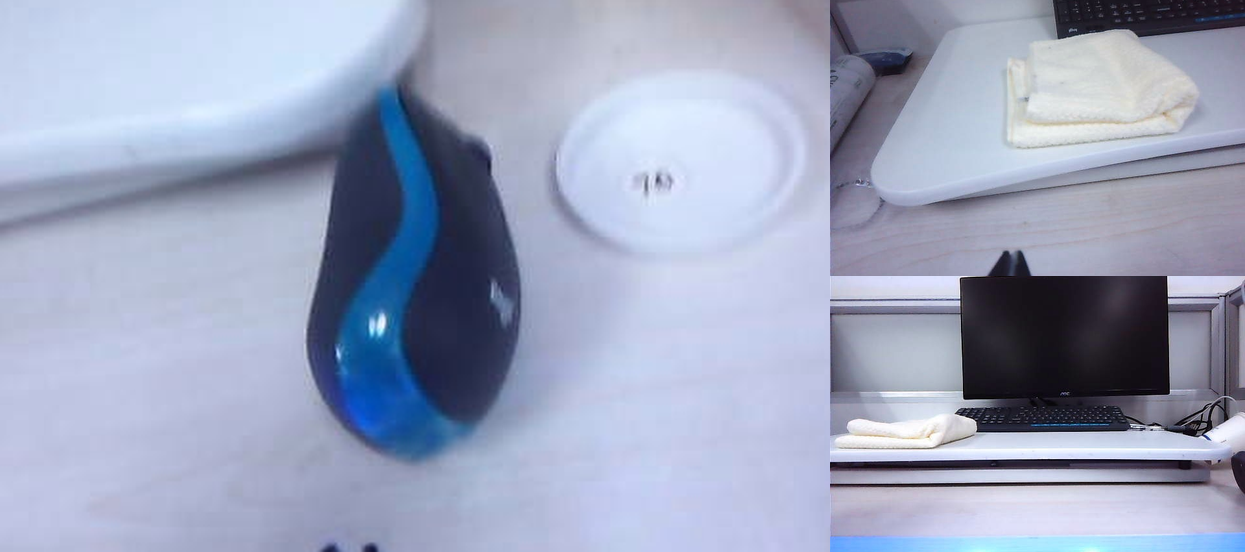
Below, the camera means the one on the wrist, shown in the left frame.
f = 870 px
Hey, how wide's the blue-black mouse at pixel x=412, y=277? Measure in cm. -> approx. 4.7 cm
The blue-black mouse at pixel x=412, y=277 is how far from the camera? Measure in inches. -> approx. 7.2 in
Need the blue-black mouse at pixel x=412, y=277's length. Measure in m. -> approx. 0.082 m
